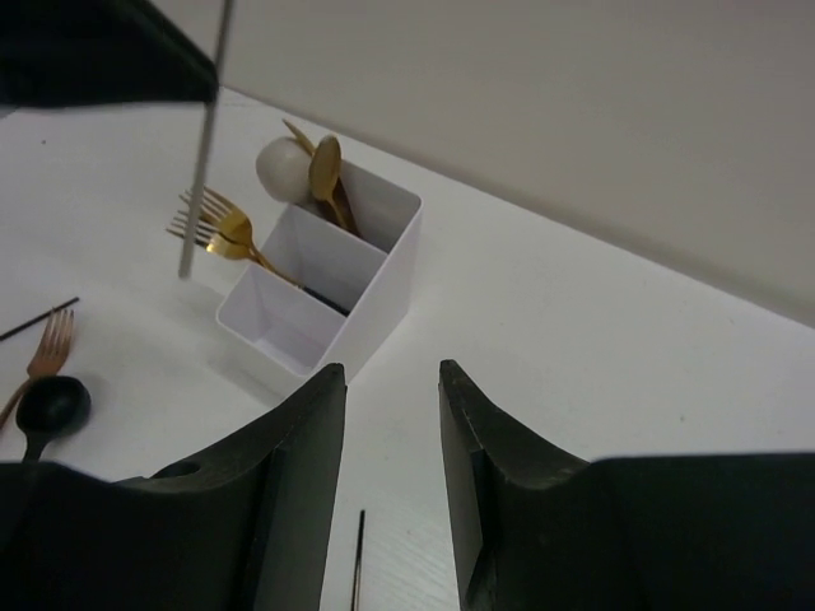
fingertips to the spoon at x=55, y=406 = 35.3 centimetres.
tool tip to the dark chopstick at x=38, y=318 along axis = 19.9 centimetres.
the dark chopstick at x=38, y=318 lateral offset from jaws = 32.5 centimetres left.
